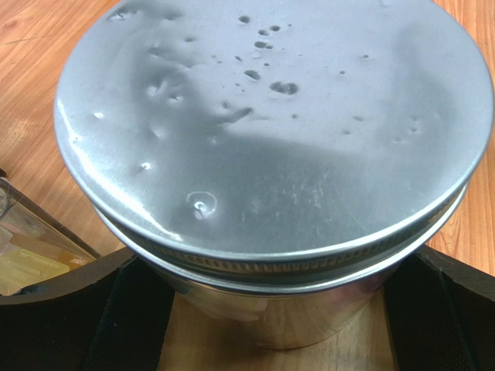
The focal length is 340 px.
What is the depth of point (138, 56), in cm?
6.7
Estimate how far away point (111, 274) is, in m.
0.09
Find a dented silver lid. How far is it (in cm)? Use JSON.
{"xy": [273, 125], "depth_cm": 5.8}
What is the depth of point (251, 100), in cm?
6.1
